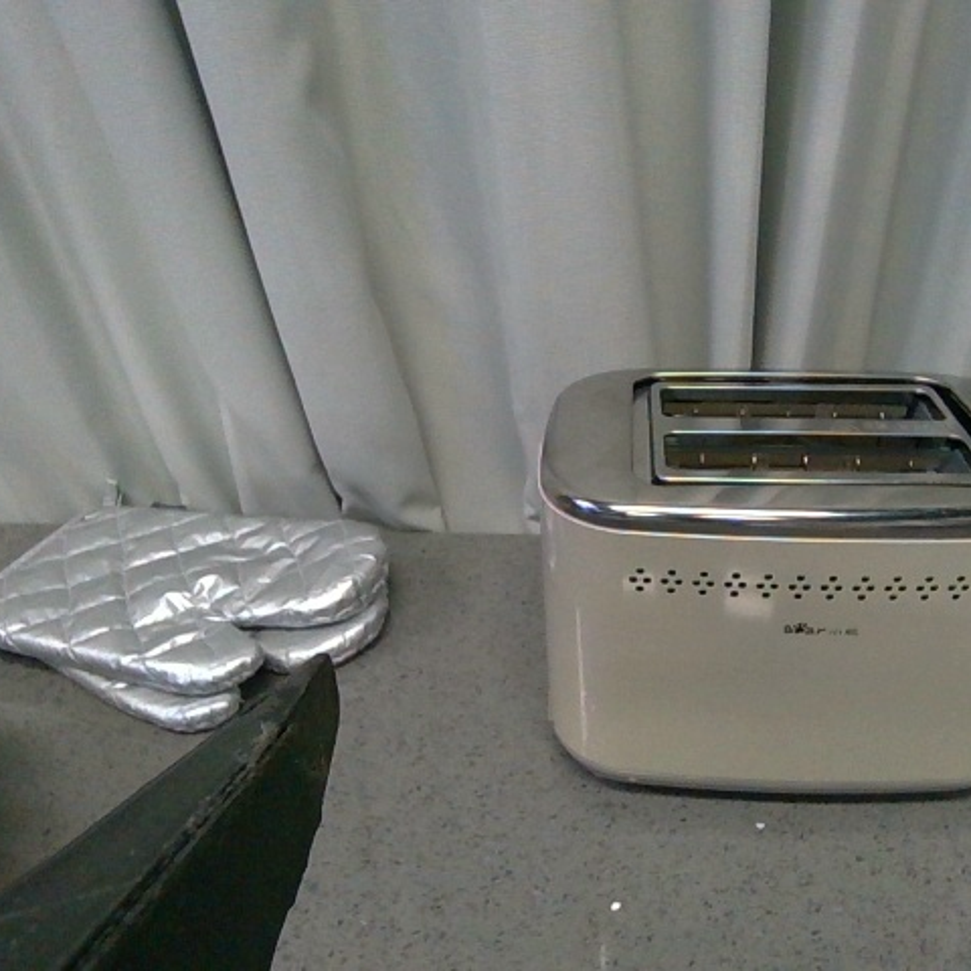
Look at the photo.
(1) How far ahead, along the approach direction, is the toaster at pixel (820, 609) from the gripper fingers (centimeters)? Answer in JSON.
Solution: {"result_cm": 19.6}
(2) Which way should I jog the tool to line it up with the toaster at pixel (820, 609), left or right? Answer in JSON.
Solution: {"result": "right"}
